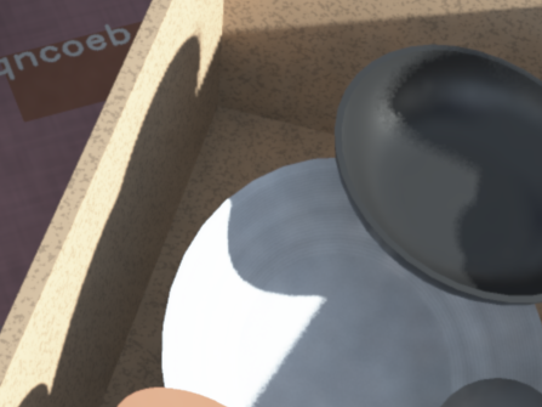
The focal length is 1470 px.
> Could you tell me how far apart the plate seen at (x=334, y=348) and the bowl seen at (x=477, y=175) really are, in millimetres? Leave out the unit.
97
> does the bowl seen at (x=477, y=175) sit further than 500 mm away from the lens
(Y/N)
Y
> Let me know the depth of the spot at (x=154, y=222). In millimetres, please. Leave out the unit.
709
> What is the depth value of the spot at (x=423, y=175), in millimetres? Leave out the unit.
622
> How far does the spot at (x=403, y=307) lie from the point of view of this shot, in millimetres? Leave out the unit.
629
> What's the camera's distance to the spot at (x=428, y=331), in millimetres? Leave out the unit.
631
